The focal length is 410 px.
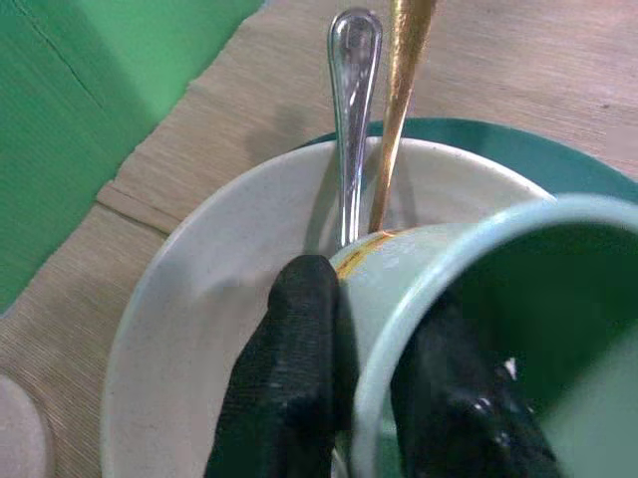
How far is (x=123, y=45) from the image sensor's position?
0.23m

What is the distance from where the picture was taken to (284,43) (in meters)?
0.29

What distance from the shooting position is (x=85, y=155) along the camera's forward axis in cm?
23.8

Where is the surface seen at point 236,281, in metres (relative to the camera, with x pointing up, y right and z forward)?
(-0.016, -0.033, 0.158)

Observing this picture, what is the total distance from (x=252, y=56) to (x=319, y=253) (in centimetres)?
19.6

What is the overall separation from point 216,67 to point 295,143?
0.10 m

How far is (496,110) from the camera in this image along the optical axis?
23.0 cm

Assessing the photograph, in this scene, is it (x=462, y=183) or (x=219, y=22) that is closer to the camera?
(x=462, y=183)

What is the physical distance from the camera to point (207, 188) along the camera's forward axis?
0.809ft

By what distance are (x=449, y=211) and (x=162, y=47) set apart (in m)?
0.21

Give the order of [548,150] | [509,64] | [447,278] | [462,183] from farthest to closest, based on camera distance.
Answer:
[509,64], [548,150], [462,183], [447,278]

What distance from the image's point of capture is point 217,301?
0.15m

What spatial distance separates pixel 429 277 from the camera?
6.1cm

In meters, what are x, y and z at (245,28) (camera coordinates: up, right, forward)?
(0.159, -0.057, 0.304)

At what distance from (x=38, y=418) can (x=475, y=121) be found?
0.25 meters

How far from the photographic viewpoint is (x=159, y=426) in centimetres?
13.1

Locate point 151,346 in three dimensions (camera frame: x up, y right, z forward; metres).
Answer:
(-0.036, -0.058, 0.138)

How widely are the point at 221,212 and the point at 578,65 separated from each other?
224mm

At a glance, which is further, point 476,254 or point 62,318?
point 62,318

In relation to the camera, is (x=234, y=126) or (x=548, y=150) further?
(x=234, y=126)

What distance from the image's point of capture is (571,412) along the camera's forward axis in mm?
97

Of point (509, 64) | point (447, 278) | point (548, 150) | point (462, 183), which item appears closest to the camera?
point (447, 278)

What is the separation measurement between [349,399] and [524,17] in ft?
0.94
